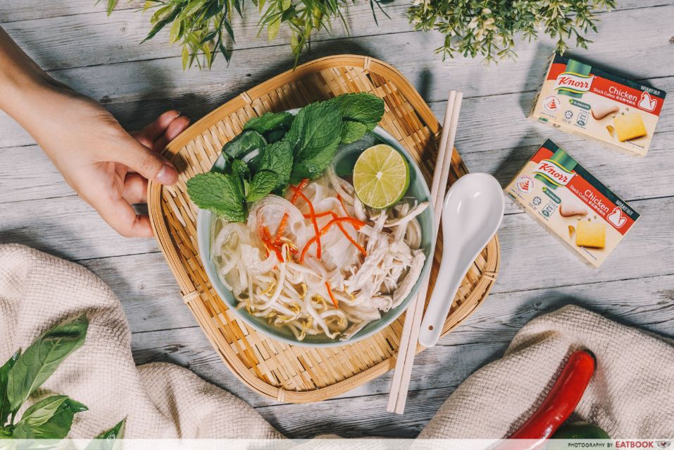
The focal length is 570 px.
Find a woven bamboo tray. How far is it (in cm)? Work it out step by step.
Location: (196, 286)
Endpoints: (275, 396), (328, 58)
Size in the image = √((328 − 275)² + (396 − 58)²) = 342 px
Physical size ≈ 25.1 cm
Distance from the camera = focal length × physical size ÷ size in the image = 570 × 25.1 ÷ 342 = 41.8 cm
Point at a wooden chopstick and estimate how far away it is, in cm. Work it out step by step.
Location: (420, 299)
Endpoints: (397, 412), (456, 93)
Size in the image = √((456 − 397)² + (412 − 93)²) = 324 px
Physical size ≈ 23.6 cm
Distance from the camera = focal length × physical size ÷ size in the image = 570 × 23.6 ÷ 324 = 41.5 cm
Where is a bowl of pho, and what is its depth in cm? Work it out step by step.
Location: (316, 222)
Endpoints: (314, 104), (316, 345)
Size in the image = √((316 − 314)² + (345 − 104)²) = 241 px
Physical size ≈ 16.2 cm
Distance from the camera = focal length × physical size ÷ size in the image = 570 × 16.2 ÷ 241 = 38.3 cm
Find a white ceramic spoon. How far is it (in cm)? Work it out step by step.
Location: (461, 242)
Endpoints: (425, 346), (485, 174)
Size in the image = √((485 − 425)² + (346 − 174)²) = 182 px
Physical size ≈ 13.2 cm
Distance from the camera = focal length × physical size ÷ size in the image = 570 × 13.2 ÷ 182 = 41.3 cm
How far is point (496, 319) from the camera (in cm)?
47.7
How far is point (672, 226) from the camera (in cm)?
47.1
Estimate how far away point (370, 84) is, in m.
0.422
